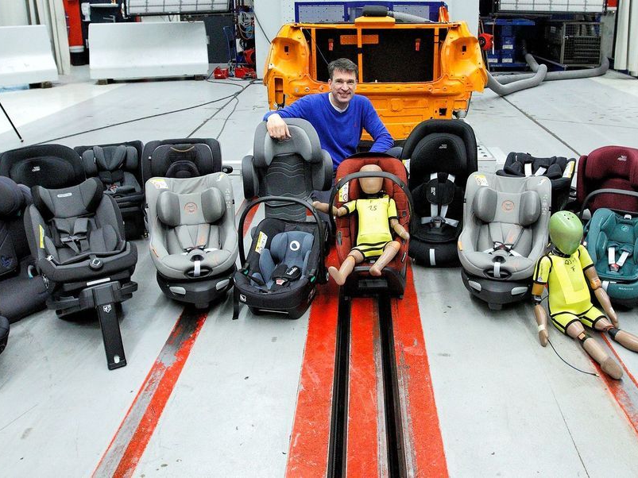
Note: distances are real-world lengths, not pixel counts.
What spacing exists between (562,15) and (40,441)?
13.2 meters

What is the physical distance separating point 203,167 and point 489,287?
242 centimetres

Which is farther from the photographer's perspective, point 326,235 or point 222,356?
point 326,235

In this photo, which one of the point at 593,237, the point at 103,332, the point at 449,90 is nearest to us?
the point at 103,332

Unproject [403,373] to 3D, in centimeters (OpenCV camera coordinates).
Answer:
(47, 76, 375)

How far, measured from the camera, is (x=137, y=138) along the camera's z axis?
8.85 m

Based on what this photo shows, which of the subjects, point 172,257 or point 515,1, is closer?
point 172,257

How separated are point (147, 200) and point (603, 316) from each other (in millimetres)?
3128

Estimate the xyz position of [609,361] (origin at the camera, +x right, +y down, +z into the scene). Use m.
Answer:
(1.54, 0.66, 3.63)

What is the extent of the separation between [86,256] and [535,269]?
2.86m

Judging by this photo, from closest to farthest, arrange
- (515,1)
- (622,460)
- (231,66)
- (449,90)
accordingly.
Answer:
(622,460), (449,90), (515,1), (231,66)

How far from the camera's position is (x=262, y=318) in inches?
172

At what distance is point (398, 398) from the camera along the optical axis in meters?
3.54

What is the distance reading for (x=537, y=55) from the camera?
16352 mm

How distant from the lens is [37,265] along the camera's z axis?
417 centimetres

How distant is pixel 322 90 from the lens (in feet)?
24.2

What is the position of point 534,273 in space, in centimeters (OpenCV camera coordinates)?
(134, 22, 423)

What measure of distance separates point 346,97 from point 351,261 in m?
1.58

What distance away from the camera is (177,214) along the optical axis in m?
4.80

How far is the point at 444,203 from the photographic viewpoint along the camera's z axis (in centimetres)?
523

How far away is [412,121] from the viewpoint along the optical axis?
759cm

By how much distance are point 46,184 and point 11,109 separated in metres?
7.62
